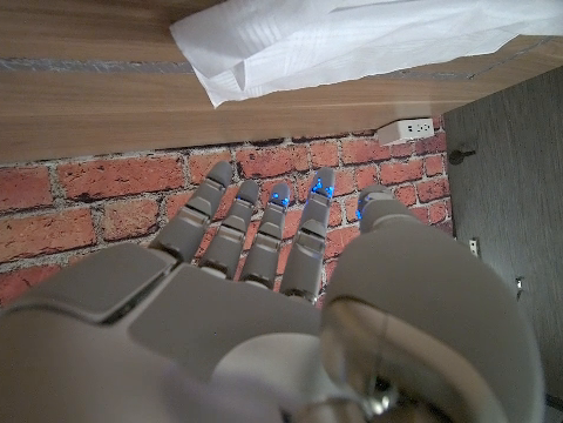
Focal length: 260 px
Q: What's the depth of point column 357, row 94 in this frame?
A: Its depth is about 44 centimetres.
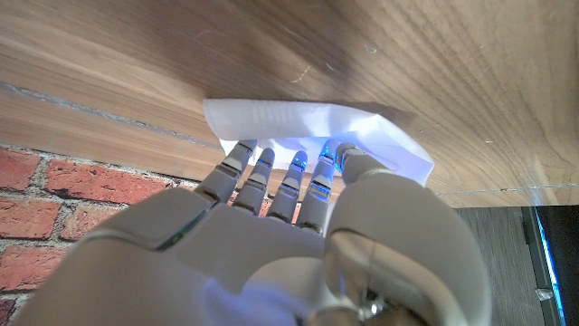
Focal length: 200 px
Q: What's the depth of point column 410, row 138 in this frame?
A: Its depth is about 17 centimetres.
